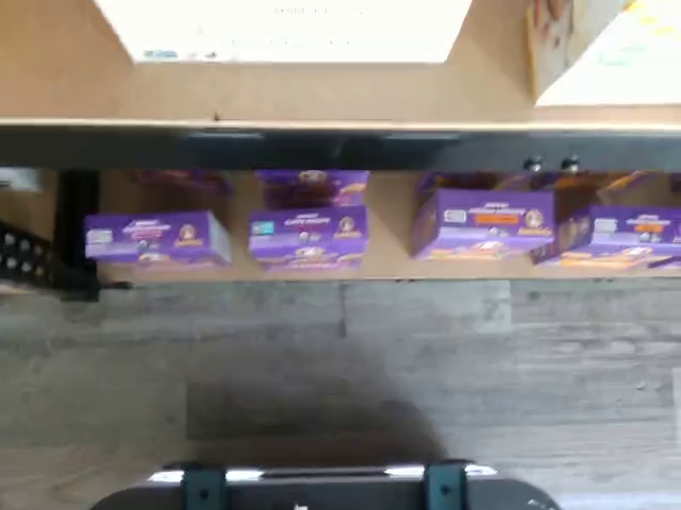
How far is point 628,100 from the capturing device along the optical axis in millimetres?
294

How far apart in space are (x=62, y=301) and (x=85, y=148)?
757mm

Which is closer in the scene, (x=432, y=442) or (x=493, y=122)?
(x=493, y=122)

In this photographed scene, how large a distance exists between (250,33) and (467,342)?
0.809m

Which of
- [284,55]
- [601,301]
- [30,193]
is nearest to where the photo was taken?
[284,55]

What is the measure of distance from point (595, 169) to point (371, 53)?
153 millimetres

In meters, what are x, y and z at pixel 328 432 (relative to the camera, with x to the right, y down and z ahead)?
(-0.033, 0.256, 0.988)

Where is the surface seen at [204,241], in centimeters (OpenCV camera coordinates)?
(-16.7, -2.9, 74.0)

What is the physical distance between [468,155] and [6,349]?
898mm

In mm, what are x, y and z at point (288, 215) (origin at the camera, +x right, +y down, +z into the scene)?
(-70, -60, 739)

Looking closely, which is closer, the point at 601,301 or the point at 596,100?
the point at 596,100

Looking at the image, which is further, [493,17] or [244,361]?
[244,361]

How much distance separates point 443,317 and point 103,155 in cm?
74.9

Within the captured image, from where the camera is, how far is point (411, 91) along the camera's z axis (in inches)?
11.69

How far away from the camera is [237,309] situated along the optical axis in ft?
3.310

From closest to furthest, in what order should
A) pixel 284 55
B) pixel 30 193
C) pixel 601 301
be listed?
pixel 284 55 < pixel 30 193 < pixel 601 301

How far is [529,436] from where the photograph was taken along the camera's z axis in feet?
3.266

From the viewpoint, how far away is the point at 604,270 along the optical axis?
958 mm

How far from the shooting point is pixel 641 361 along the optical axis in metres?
1.016

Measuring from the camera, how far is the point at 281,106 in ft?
0.964

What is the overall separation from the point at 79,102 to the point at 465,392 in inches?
32.22

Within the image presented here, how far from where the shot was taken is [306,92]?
29.5cm

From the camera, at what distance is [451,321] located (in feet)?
3.331
